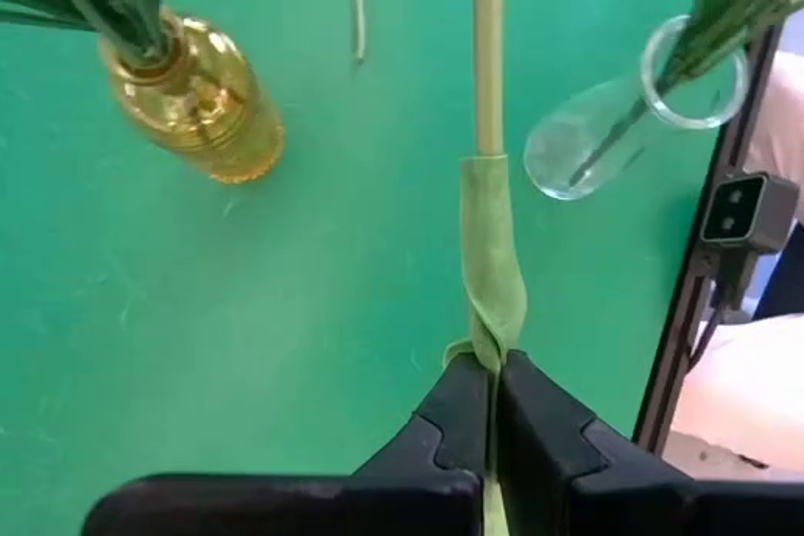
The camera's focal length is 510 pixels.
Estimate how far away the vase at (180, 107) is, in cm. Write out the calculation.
Real span ≈ 5.7 cm
Opposite edges: (143, 131), (248, 65)
Apparent span = √((248 − 143)² + (131 − 65)²) = 124 px
Distance = focal length × real span ÷ apparent span = 510 × 5.7 ÷ 124 = 23.4 cm
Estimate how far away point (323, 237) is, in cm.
33.6
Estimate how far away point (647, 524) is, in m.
0.039
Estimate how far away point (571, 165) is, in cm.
33.6
